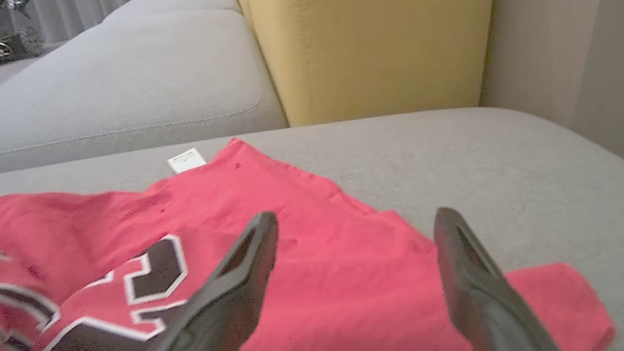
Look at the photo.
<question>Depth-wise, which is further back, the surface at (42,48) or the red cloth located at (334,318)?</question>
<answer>The surface at (42,48) lies farther out.</answer>
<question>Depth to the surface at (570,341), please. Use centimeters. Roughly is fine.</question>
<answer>That's 16 centimeters.</answer>
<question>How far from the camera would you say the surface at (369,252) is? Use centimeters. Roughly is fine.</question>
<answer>I'd say 22 centimeters.</answer>
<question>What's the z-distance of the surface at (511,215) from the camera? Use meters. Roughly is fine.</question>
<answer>Close to 0.26 meters.</answer>
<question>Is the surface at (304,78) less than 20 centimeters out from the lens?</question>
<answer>No</answer>
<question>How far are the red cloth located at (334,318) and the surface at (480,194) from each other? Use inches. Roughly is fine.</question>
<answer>Best guess: 7 inches.</answer>
